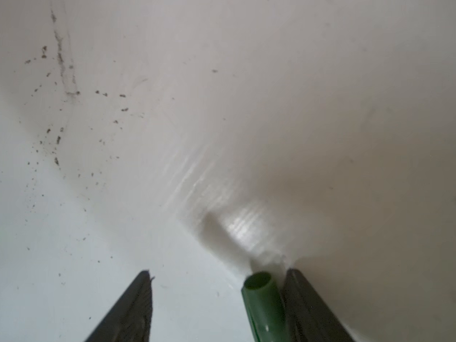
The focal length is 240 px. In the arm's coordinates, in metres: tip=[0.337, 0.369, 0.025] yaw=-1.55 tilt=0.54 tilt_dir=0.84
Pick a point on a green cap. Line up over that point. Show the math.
Green cap: pixel (264, 311)
Going straight down, the gripper lands at: (230, 262)
Offset right in the picture ≈ 0.018 m
Offset up in the picture ≈ -0.010 m
Picture right, in the arm's axes = (cos(yaw), sin(yaw)) = (cos(-1.55), sin(-1.55)) = (0.021, -1.000)
Picture up, in the arm's axes = (-sin(yaw), cos(yaw)) = (1.000, 0.021)
Move = offset right × picture right + offset up × picture up = 0.018 × (0.021, -1.000) + (-0.010) × (1.000, 0.021) = (-0.010, -0.018) m
Target = tip + move = (0.337, 0.369) + (-0.010, -0.018) = (0.327, 0.351) m
Length of the move = √((-0.010)² + (-0.018)²) = 0.021 m
Already lined up (within 0.02 m)? 0.021 ≥ 0.02, so no
